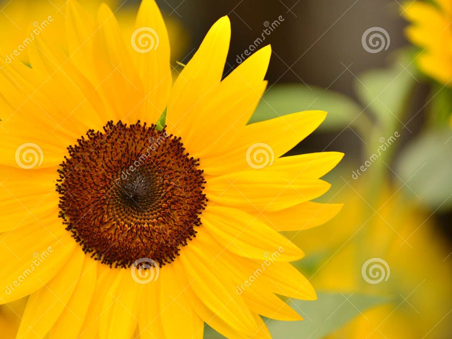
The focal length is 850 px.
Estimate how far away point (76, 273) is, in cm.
35.7
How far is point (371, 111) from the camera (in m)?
0.39
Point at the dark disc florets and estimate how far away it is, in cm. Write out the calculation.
Position in the image: (130, 194)
Edge pixels: (65, 159), (195, 231)
Size in the image = sqrt((195 - 65)^2 + (231 - 159)^2) = 149 px
Actual size: about 6.2 cm
Distance from the camera = focal length * actual size / size in the image = 850 * 6.2 / 149 = 35.4 cm
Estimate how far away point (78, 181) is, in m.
0.35
